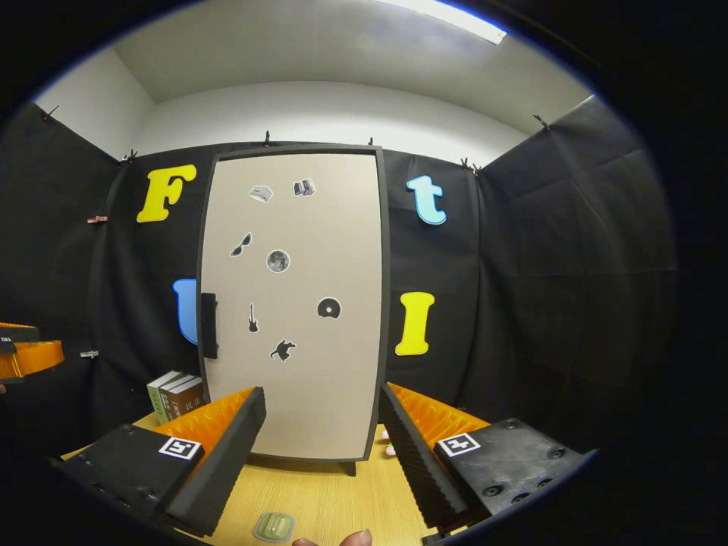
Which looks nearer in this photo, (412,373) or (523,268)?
(523,268)

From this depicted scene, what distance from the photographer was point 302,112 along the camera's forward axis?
107.7 centimetres

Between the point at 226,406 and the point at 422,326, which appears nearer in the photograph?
the point at 226,406

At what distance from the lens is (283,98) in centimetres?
105.8

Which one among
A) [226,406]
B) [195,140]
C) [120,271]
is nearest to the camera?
[226,406]

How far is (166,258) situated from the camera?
0.699 m

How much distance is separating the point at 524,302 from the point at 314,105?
151.2 centimetres

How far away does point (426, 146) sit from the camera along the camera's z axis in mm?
1208

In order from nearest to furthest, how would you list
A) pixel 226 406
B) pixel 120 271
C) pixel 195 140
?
pixel 226 406 → pixel 120 271 → pixel 195 140

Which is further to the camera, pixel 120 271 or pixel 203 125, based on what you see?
pixel 203 125

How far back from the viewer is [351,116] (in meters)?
1.109

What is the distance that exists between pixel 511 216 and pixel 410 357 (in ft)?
2.477

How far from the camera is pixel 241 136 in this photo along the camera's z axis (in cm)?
95.9

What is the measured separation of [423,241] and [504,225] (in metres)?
0.368

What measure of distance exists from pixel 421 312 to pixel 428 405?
0.857 m

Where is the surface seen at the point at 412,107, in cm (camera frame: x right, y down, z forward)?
(36.1, -113.9, 114.7)

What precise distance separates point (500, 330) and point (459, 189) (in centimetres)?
71.8

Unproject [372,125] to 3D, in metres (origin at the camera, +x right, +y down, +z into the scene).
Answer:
(0.094, -0.926, 1.127)

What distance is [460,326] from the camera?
985mm

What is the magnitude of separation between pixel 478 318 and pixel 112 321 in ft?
5.356

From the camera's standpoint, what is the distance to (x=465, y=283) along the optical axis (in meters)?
0.998

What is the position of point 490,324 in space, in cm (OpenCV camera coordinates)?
(55.7, 24.3, 93.2)

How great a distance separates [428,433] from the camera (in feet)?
0.278
